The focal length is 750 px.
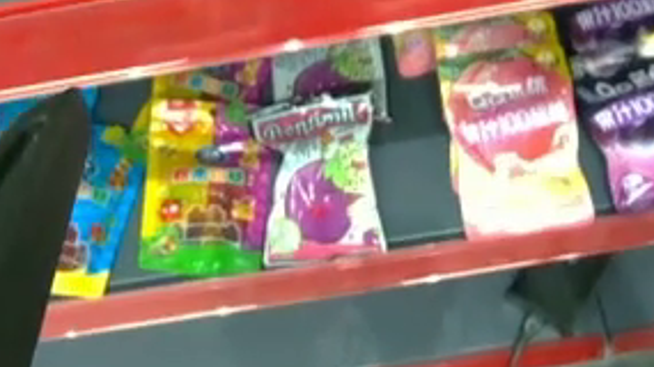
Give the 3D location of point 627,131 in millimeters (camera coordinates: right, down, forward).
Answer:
(266, -45, 662)

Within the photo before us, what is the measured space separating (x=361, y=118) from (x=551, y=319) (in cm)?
48.0

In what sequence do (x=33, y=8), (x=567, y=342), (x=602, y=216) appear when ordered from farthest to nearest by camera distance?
(x=567, y=342) → (x=602, y=216) → (x=33, y=8)

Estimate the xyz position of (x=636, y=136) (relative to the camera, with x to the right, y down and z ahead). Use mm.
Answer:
(274, -41, 660)

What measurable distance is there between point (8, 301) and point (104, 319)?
62.6cm

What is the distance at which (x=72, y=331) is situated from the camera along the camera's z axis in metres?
0.69

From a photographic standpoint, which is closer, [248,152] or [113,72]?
[113,72]

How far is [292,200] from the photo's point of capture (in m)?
0.66

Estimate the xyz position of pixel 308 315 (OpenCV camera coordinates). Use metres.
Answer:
(-0.024, 0.181, 1.037)

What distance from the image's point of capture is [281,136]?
2.232ft

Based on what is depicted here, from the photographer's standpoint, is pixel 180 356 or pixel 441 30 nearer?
pixel 441 30

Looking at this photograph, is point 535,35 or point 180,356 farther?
point 180,356

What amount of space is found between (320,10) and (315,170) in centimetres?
38.0

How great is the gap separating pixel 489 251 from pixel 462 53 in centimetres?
18.0

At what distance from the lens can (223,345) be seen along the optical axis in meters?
1.04

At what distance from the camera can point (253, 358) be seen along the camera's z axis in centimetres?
102.9

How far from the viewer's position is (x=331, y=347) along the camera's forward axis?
1.02 meters

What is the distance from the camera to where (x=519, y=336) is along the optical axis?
1008 millimetres

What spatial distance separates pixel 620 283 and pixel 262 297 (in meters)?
0.58

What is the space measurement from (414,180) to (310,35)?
400 millimetres

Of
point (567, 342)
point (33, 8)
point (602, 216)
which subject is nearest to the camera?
point (33, 8)

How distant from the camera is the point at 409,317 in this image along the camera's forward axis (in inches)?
40.35

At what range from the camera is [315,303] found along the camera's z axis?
41.03 inches
